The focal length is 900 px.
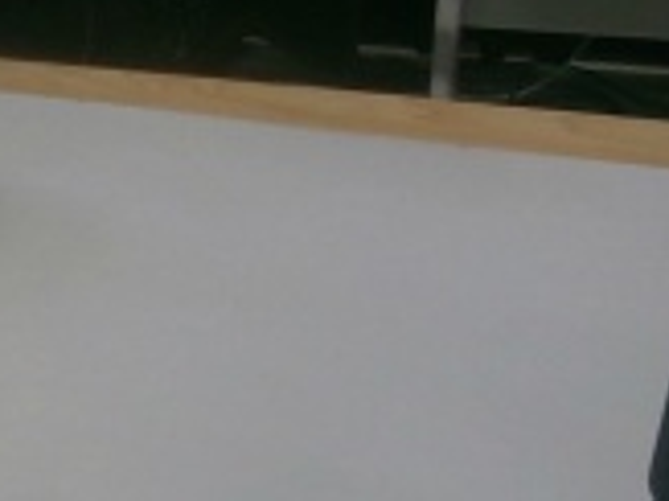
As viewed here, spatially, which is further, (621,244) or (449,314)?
(621,244)

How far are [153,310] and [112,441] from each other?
0.066m

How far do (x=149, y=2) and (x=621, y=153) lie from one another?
1.516 meters

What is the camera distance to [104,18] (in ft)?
5.331

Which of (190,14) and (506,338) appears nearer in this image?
(506,338)

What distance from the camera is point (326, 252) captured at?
33.9 centimetres

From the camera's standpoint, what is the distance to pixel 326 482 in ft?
0.791

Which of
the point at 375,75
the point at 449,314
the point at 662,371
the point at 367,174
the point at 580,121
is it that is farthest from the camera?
the point at 375,75

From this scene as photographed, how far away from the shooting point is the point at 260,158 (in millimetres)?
409

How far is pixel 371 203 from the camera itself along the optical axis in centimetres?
37.2

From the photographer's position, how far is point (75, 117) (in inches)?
17.73

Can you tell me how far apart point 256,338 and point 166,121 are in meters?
0.186

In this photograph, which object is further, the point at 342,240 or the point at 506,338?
the point at 342,240

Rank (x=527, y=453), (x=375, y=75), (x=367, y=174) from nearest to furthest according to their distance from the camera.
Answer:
(x=527, y=453), (x=367, y=174), (x=375, y=75)

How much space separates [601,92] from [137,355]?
189.8 centimetres

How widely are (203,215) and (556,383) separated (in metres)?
0.151

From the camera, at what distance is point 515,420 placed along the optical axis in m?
0.265

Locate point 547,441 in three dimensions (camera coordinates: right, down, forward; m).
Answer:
(0.056, 0.052, 0.260)

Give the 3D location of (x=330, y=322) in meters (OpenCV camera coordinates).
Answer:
(-0.003, 0.024, 0.302)

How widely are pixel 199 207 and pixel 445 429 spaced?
0.153 meters

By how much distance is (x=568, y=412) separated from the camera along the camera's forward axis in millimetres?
270

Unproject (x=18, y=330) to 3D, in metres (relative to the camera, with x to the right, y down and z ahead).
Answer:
(-0.108, 0.027, 0.292)

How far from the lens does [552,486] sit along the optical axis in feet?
0.804
